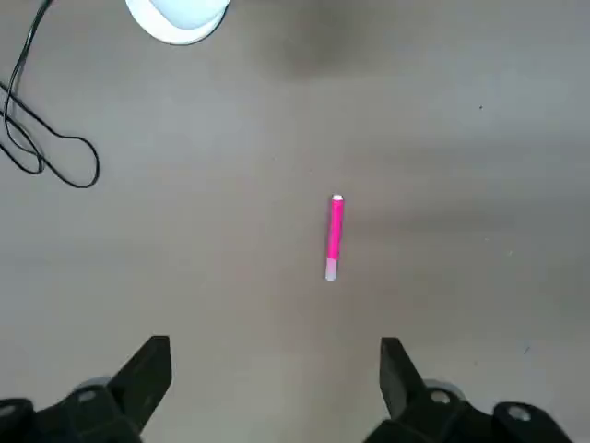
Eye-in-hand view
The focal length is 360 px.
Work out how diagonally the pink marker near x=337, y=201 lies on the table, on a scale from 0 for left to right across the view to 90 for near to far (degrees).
86°.

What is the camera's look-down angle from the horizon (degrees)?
77°.

